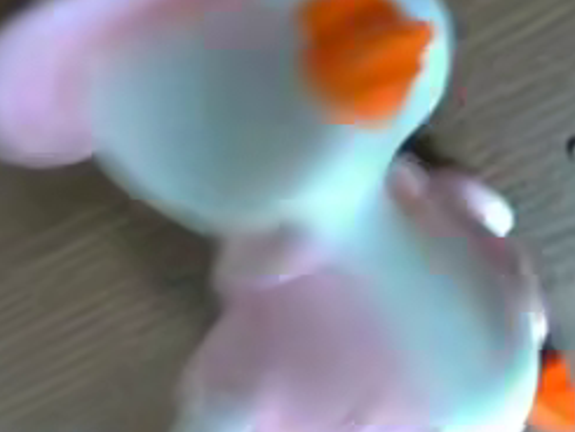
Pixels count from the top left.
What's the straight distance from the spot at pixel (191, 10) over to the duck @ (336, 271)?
Approximately 0.038 metres.
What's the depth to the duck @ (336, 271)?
0.104 metres from the camera.
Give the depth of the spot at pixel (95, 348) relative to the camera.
Around 0.162 metres.
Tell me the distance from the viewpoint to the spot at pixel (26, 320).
Roughly 0.161 metres from the viewpoint.
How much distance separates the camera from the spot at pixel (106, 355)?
It's about 0.162 metres away.
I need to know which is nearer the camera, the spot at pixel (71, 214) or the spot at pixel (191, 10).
Closer: the spot at pixel (191, 10)
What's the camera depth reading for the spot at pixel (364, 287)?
The camera is 0.104 metres from the spot at pixel (364, 287).
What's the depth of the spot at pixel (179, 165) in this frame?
Approximately 0.098 metres.
